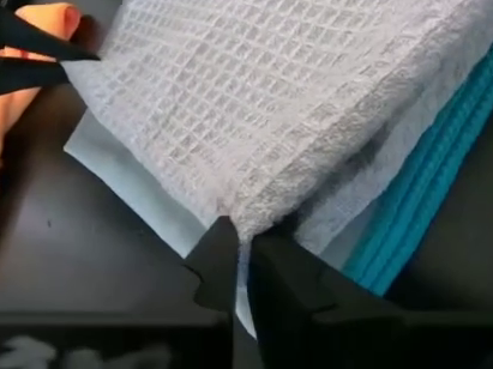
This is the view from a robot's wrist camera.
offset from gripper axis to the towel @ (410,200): right 5 cm; up 1 cm
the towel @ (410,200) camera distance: 11 cm
